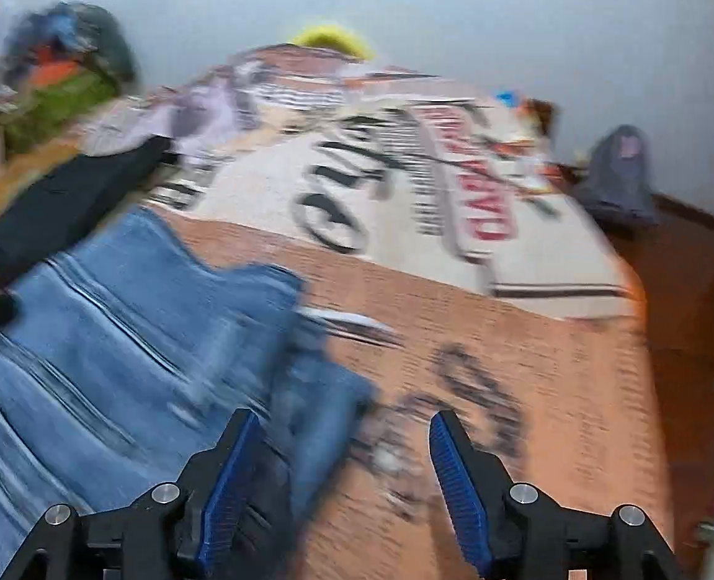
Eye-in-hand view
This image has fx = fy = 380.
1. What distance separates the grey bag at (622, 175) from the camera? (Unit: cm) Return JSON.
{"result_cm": 112.3}
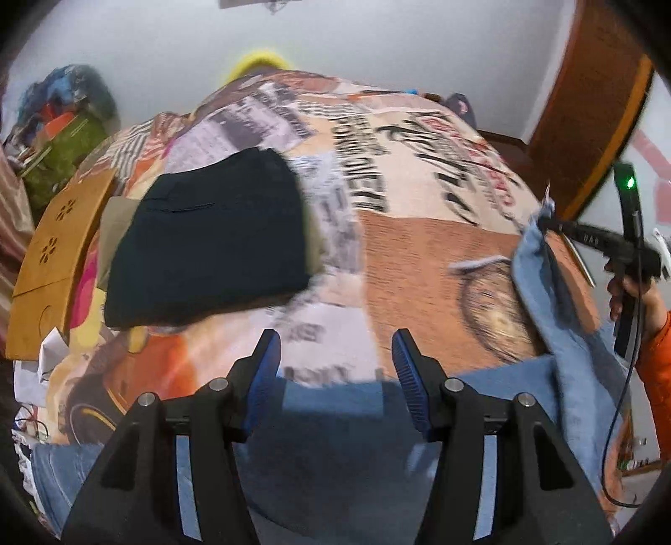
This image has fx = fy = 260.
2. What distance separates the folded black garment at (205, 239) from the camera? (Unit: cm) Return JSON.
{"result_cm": 24.0}
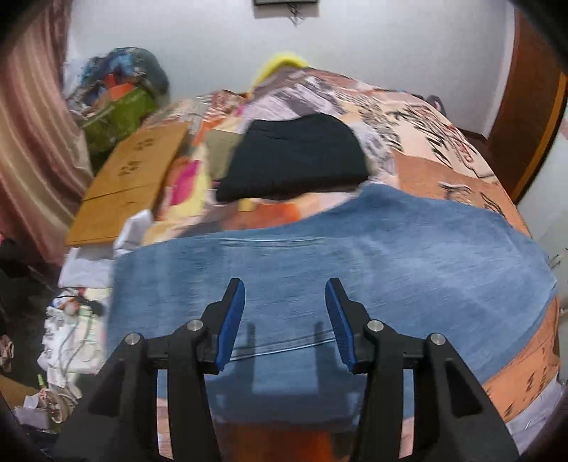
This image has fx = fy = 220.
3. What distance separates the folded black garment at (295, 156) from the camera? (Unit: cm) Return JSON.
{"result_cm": 35.6}
